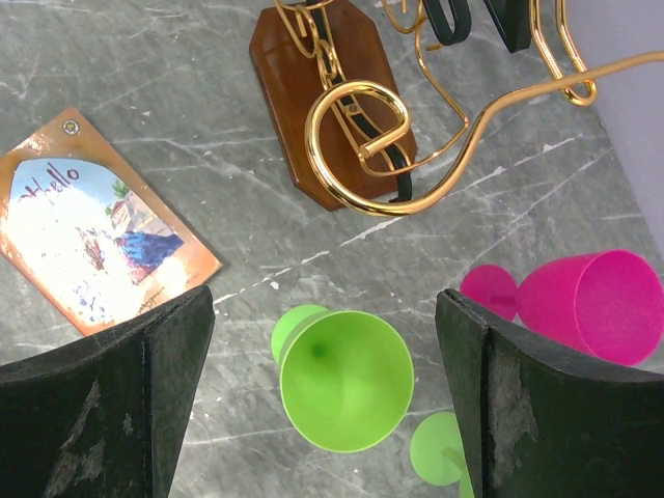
Depth estimate for the pink goblet at (586, 306), please. (Unit: mm) 349
depth from camera for the green marbled table at (208, 135)
(Unit: mm) 399
I want to know how far the upright lime green goblet at (342, 379) is from the camera. (Unit: mm) 327
Estimate how far from the lens the point at (384, 474) is. (Unit: mm) 410
